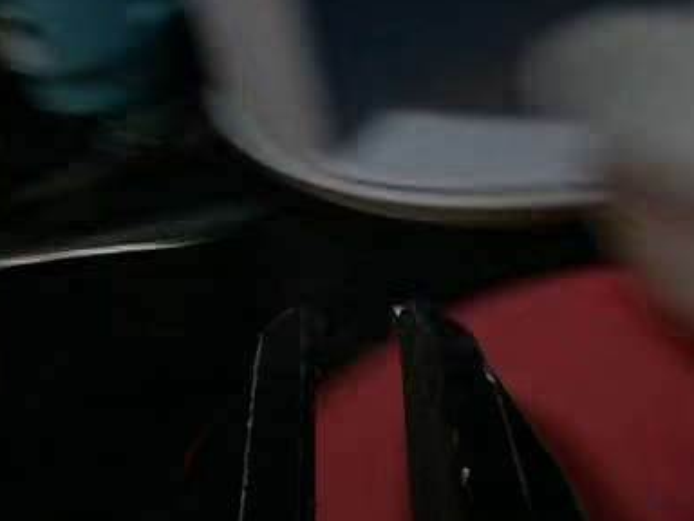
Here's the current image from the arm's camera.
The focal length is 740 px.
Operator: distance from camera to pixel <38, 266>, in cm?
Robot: Pixel <38, 266> is at a depth of 26.8 cm.
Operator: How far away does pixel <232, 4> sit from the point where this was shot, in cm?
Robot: Pixel <232, 4> has a depth from the camera of 23.1 cm.
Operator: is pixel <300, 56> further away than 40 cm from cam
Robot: No.
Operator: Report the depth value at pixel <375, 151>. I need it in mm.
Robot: Relative to the camera, pixel <375, 151> sits at a depth of 242 mm.
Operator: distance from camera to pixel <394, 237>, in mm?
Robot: Measured from the camera, pixel <394, 237> is 255 mm away.
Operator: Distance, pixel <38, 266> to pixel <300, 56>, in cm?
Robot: A string stretched from pixel <38, 266> to pixel <300, 56> would measure 12.7 cm.
